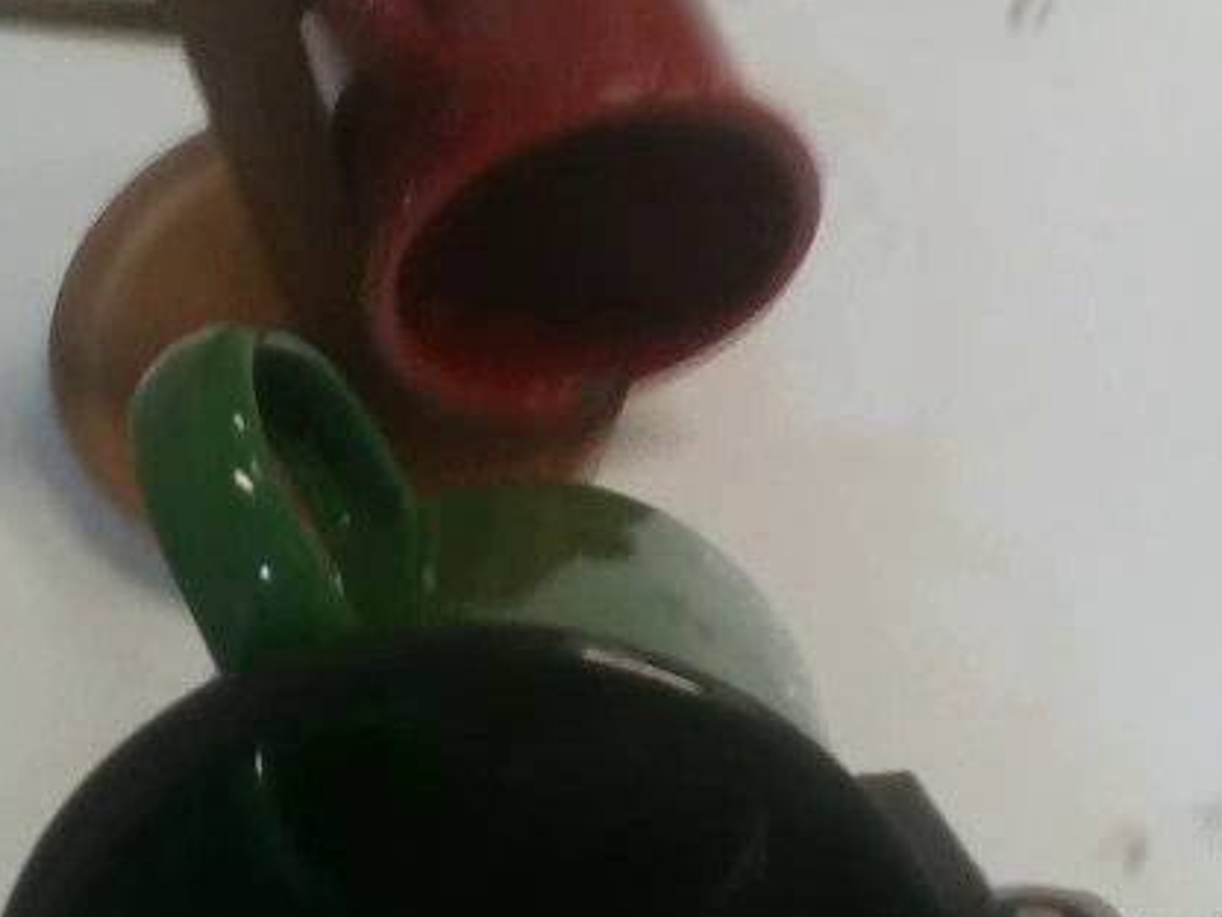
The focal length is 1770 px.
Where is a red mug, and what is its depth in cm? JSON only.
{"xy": [583, 204], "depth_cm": 42.6}
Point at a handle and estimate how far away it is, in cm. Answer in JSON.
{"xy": [374, 13], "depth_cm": 32.9}
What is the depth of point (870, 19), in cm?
50.3
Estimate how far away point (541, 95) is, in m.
0.329
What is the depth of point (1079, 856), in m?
0.406
